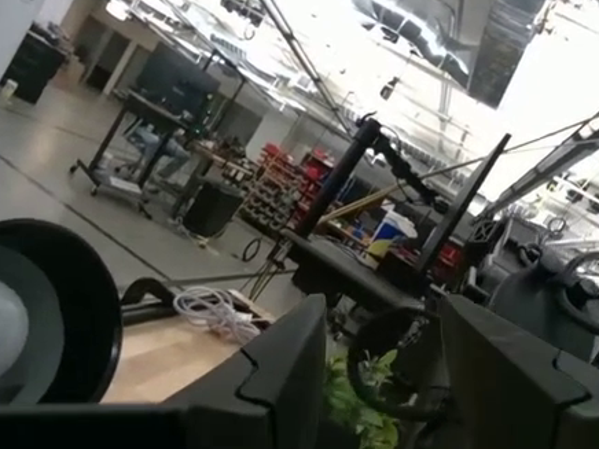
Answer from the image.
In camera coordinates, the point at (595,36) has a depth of 267 cm.
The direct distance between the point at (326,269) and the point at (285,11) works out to 413 cm.
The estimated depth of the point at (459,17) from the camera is 335 cm.
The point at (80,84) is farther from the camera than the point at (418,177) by 360 cm.
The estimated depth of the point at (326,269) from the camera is 119 cm.
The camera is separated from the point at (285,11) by 462 cm.
